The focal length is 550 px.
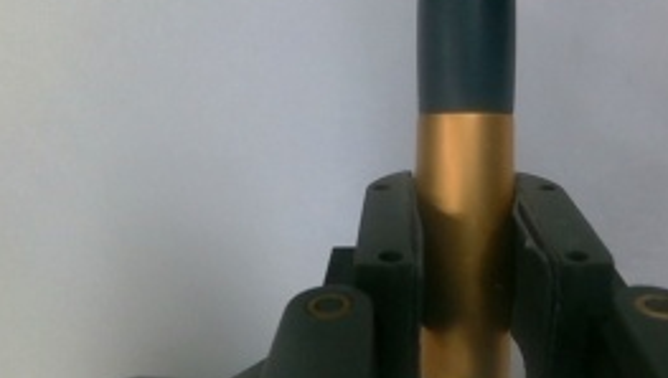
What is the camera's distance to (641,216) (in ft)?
0.44

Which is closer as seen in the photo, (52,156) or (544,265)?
(544,265)

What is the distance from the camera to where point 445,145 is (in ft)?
0.25

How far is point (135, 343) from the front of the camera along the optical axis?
16.9cm

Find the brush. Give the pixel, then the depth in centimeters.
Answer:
[466,249], 7.8 centimeters

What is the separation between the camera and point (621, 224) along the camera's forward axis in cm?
13.6

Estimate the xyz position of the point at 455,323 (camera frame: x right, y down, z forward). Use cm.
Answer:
(1.8, 2.0, 8.2)

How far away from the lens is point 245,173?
174 mm

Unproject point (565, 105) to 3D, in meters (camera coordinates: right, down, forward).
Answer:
(0.065, -0.024, 0.149)

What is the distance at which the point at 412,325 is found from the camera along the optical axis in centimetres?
7.0

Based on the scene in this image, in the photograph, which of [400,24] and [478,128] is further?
[400,24]

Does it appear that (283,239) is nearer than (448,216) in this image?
No

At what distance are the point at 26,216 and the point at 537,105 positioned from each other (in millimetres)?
165

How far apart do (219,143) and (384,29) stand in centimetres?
6.3

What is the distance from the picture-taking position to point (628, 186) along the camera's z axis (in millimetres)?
138

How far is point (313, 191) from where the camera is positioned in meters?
0.17

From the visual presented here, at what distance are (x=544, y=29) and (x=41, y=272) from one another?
172 millimetres

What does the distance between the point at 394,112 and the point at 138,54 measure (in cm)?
9.3
